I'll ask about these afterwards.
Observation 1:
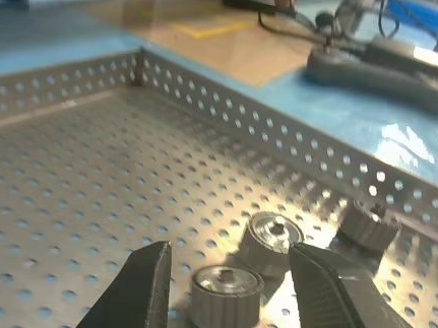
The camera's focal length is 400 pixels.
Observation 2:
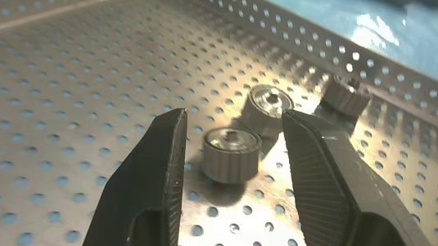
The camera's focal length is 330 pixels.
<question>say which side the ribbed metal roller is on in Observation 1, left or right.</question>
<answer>Right.</answer>
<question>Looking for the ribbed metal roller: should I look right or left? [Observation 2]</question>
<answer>Right.</answer>
